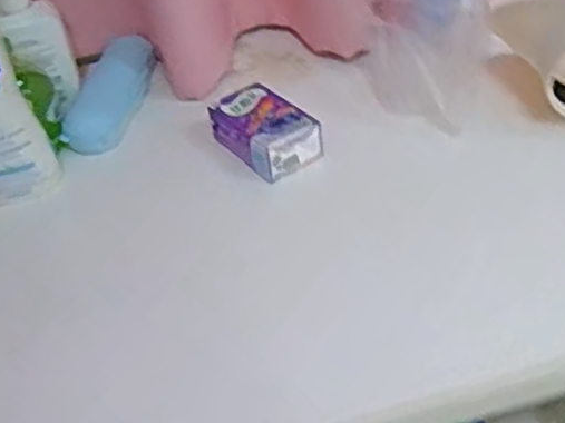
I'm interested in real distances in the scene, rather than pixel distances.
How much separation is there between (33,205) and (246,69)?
1.054 ft

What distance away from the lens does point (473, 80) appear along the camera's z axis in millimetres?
822

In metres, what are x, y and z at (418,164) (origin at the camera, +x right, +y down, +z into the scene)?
(0.147, -0.052, 0.874)

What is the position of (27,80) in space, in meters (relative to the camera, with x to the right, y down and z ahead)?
(-0.279, -0.143, 0.865)

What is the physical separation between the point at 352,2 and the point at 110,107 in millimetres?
311

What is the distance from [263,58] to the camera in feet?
3.28

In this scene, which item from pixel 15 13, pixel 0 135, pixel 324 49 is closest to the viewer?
pixel 0 135

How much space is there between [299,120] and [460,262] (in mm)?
255

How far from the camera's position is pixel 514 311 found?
0.91m

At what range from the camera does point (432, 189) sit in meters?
0.88

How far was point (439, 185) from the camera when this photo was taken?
0.88m

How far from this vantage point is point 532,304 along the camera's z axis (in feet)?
2.96

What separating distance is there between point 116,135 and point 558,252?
0.50 meters

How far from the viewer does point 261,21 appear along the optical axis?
1022 mm

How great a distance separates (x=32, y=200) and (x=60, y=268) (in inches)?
3.18

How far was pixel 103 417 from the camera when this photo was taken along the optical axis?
92.2 centimetres

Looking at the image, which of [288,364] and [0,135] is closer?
[0,135]

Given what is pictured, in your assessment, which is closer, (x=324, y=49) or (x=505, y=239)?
(x=505, y=239)

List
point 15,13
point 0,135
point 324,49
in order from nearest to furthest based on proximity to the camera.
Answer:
point 0,135 < point 15,13 < point 324,49

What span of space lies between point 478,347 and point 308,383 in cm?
19.4

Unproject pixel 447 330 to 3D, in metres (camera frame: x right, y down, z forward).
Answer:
(0.184, 0.130, 0.920)

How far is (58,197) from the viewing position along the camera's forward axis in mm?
831

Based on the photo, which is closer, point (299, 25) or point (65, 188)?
point (65, 188)
